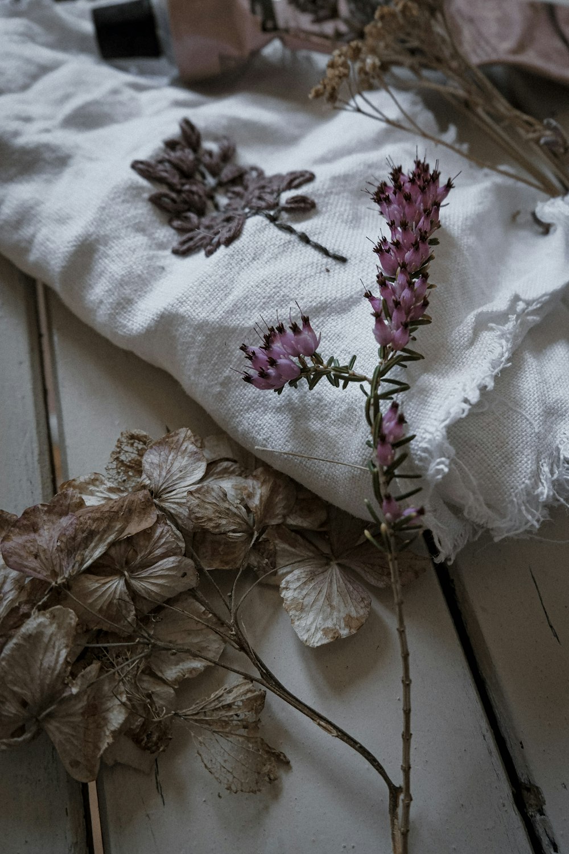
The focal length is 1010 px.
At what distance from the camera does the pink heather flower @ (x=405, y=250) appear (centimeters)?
25.2
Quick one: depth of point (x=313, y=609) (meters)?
0.263
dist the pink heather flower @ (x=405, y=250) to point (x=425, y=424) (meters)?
0.044
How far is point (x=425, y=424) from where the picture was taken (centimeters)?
25.5
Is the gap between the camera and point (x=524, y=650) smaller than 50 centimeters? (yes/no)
Yes.
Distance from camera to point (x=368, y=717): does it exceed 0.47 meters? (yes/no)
No.
